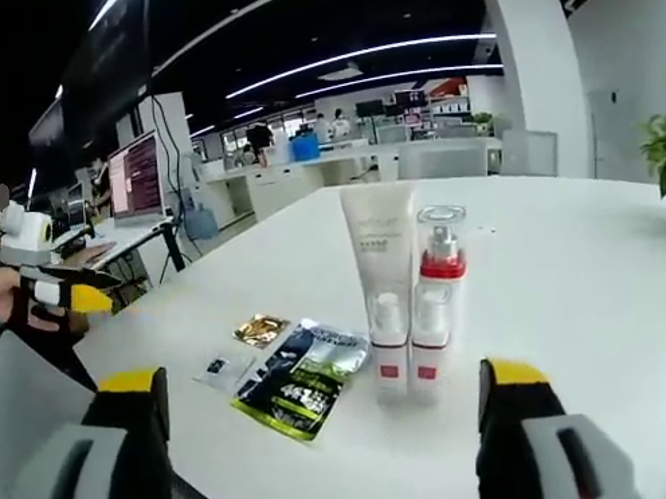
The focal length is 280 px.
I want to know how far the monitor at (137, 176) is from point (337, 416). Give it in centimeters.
As the crow flies, the monitor at (137, 176) to point (337, 416) is 76.7 centimeters.
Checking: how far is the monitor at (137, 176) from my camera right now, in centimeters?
From the lens, the monitor at (137, 176) is about 63.1 centimeters away.
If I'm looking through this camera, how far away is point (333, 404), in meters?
Point (333, 404) is at a depth of 0.248 meters.
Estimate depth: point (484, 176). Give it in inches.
Point (484, 176) is at a depth of 41.8 inches.
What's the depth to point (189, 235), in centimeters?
The range from the camera to point (189, 235) is 345.8 centimeters.
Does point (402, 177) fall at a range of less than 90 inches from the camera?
Yes
